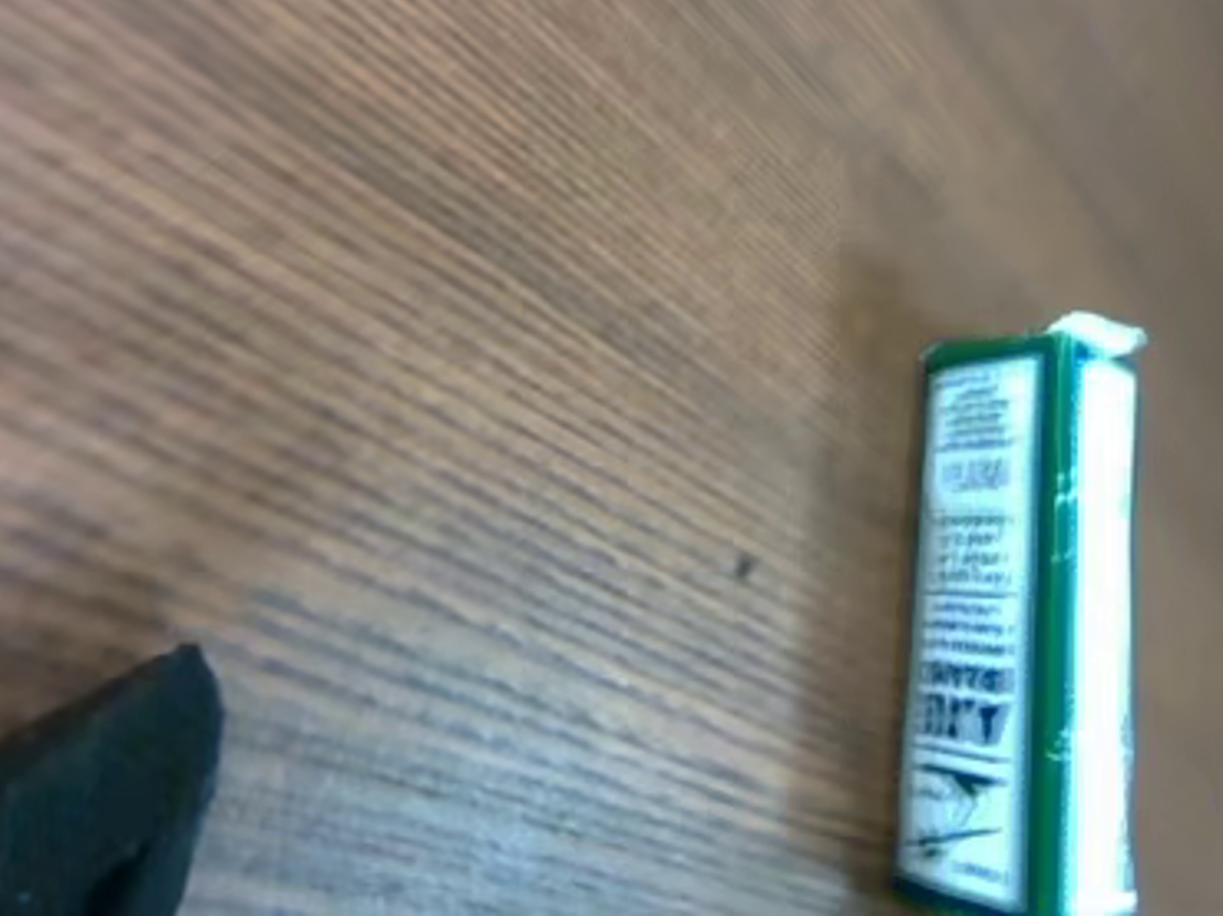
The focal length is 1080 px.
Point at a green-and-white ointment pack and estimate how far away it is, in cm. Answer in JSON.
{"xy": [1016, 712], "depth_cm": 16.6}
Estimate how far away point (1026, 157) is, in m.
0.242
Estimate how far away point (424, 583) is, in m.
0.120
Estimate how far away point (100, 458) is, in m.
0.097
